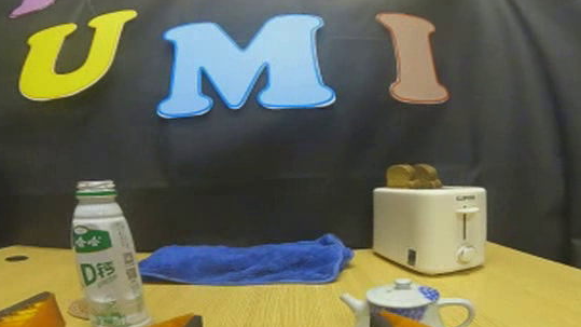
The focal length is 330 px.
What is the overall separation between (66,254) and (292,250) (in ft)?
1.754

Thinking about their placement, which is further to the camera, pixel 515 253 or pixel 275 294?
pixel 515 253

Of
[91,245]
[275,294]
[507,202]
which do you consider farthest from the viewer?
[507,202]

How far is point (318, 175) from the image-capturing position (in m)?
0.689

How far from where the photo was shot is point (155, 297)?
39.8 centimetres

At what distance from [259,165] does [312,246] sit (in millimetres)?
225

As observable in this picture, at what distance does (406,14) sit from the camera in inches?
29.57

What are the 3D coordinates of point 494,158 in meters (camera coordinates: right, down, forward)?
(0.525, -0.040, 0.711)

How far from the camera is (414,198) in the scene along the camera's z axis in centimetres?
50.8

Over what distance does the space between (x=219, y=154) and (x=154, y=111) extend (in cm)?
18.3

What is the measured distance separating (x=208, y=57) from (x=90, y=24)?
0.379 m

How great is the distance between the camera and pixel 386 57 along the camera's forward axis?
730 millimetres

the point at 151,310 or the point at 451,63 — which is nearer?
the point at 151,310

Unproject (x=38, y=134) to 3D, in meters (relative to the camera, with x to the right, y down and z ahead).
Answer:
(-0.628, -0.118, 0.633)

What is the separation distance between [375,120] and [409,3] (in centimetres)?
44.6

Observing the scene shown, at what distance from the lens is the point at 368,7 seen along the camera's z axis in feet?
2.426

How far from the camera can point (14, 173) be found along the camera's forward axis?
59.0cm

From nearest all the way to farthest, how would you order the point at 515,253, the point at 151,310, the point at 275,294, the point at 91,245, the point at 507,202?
the point at 91,245, the point at 151,310, the point at 275,294, the point at 515,253, the point at 507,202

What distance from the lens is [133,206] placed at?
646mm

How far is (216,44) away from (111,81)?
0.259 m

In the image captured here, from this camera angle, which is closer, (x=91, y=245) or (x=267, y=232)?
(x=91, y=245)

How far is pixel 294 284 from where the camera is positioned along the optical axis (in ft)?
1.543

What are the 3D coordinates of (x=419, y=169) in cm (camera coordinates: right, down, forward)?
(25.3, 0.6, 60.4)
